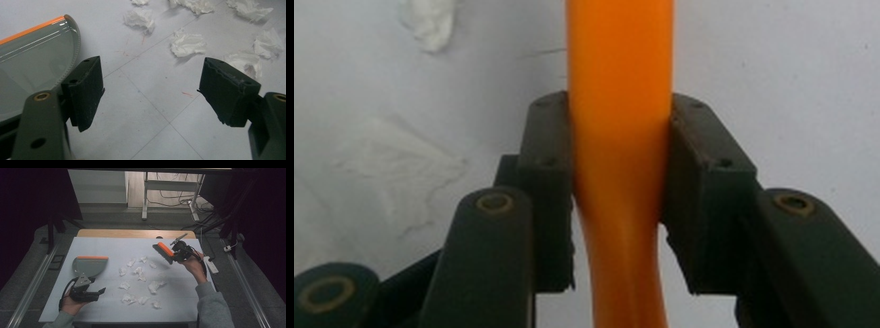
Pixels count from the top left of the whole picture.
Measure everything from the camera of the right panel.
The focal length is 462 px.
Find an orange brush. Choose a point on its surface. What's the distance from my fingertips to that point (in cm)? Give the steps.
Where the fingertips would meet: at (610, 132), depth ≈ 11.2 cm
Orange brush: at (618, 11), depth ≈ 8.6 cm
Ahead = object depth - fingertip depth = 8.6 - 11.2 = -2.6 cm
Right of the fingertips ≈ -0.1 cm
Down from the fingertips ≈ -2.4 cm
Distance = √(ahead² + right² + down²) = √((-2.6)² + (-0.1)² + (-2.4)²) = 3.5 cm
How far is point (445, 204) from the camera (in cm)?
18.6
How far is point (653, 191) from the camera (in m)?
0.094
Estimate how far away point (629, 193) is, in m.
0.093
